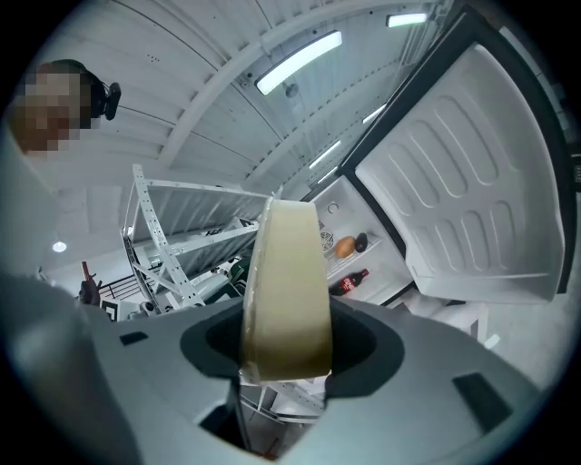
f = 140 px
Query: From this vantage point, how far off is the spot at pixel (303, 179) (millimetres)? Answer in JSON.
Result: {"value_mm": 5210}
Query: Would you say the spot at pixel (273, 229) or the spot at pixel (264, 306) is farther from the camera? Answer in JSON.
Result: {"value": "spot at pixel (273, 229)"}
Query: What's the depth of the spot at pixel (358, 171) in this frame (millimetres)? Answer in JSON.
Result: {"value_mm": 292}
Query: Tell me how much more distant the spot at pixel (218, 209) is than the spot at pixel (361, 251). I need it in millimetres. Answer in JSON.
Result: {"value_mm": 874}
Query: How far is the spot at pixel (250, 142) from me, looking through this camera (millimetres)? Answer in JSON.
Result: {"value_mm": 2088}
